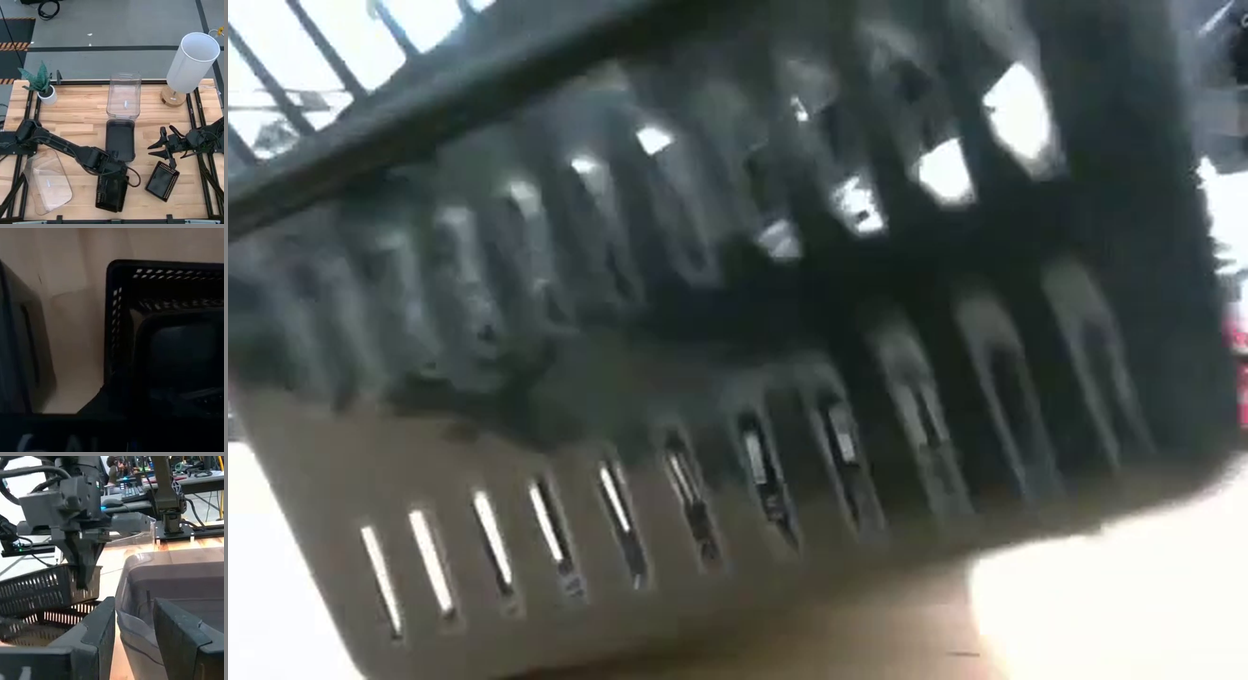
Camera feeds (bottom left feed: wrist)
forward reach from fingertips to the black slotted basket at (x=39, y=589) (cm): 15.5
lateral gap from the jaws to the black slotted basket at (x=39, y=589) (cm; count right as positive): -11.9
